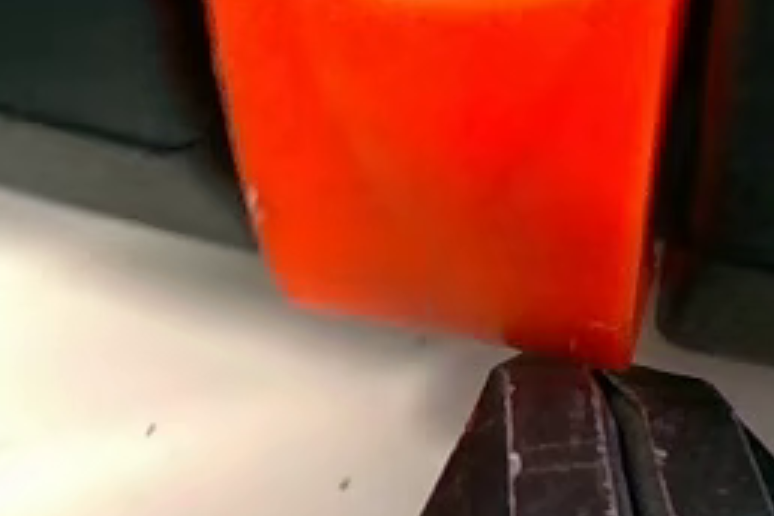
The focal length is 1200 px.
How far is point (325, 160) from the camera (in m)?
0.072
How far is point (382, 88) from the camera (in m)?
0.066
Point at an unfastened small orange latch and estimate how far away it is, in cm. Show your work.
Location: (445, 100)
Edge pixels: (216, 61), (662, 125)
Size in pixels = sqrt((662 - 216)**2 + (125 - 61)**2) = 451 px
Actual size ~ 2.6 cm
Distance = focal length * actual size / size in pixels = 1200 * 2.6 / 451 = 6.9 cm
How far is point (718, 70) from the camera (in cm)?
6.4
